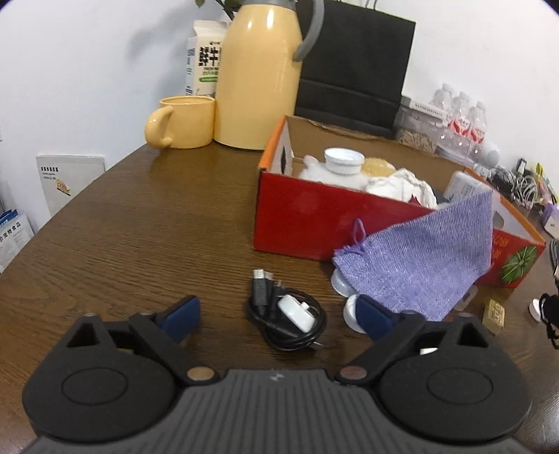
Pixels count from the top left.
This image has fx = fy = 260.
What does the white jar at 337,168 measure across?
The breadth of the white jar at 337,168 is about 0.039 m.
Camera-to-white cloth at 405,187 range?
In this image, the depth of the white cloth at 405,187 is roughly 0.241 m.
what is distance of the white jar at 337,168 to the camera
The image puts the white jar at 337,168 at a depth of 0.250 m.
